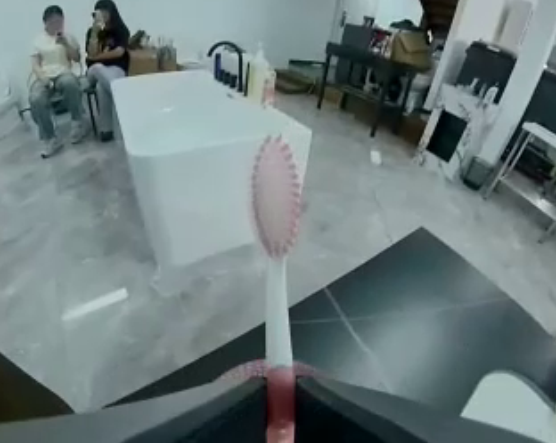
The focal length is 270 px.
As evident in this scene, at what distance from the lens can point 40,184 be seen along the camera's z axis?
5.320ft

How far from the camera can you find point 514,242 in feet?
5.60

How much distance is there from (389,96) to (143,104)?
2696 millimetres

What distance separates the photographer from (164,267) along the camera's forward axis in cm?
116.7

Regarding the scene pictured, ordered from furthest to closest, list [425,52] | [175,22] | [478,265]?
[175,22] > [425,52] > [478,265]

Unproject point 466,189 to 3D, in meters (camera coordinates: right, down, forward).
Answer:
(1.763, -0.335, 2.236)

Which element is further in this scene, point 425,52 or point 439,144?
point 425,52

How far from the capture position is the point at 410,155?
261.4cm

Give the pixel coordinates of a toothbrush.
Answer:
(273,249)

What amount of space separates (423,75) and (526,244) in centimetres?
223.5

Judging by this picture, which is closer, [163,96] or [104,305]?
[104,305]

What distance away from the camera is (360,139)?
274.8cm

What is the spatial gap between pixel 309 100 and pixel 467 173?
234.3 centimetres

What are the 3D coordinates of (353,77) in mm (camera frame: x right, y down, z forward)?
(1005, -1968, 3396)

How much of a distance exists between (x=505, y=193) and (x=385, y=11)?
3.90 meters

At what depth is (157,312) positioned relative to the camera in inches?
39.80

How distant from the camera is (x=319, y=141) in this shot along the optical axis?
2.57 m

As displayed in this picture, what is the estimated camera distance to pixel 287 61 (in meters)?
4.56
